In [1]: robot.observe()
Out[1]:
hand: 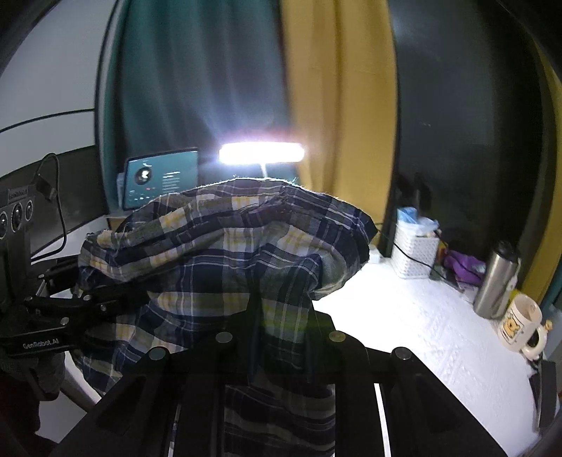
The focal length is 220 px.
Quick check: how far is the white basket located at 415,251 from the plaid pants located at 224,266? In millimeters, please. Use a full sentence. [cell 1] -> A string stretched from the white basket located at 415,251 to the plaid pants located at 224,266 would measure 500 mm.
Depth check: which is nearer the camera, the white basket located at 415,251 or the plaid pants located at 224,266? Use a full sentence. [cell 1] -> In the comparison between the white basket located at 415,251 and the plaid pants located at 224,266, the closer to the camera is the plaid pants.
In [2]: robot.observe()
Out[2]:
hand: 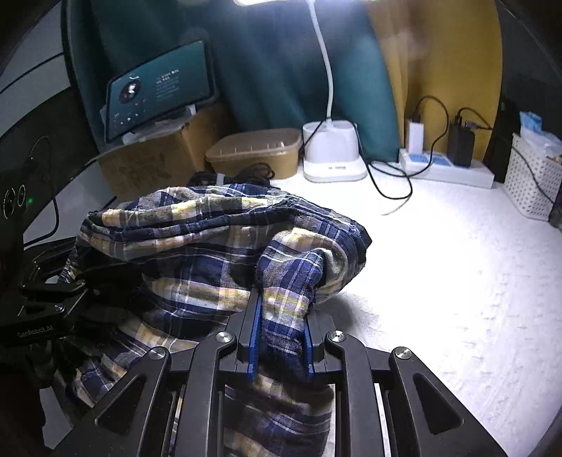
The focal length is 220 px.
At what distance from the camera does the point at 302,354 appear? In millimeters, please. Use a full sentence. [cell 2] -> The camera is separated from the point at 302,354 by 82 mm.
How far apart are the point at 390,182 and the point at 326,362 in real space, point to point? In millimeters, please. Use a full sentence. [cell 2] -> From the point at 390,182 to the point at 326,362 it is 303 mm.
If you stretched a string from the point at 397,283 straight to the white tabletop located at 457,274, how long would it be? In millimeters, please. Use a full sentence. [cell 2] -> The Euclidean distance from the point at 397,283 to the white tabletop located at 457,274 measures 71 mm.
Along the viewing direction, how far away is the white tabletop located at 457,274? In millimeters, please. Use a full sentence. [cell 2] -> By my estimate, the white tabletop located at 457,274 is 159 mm from the camera.
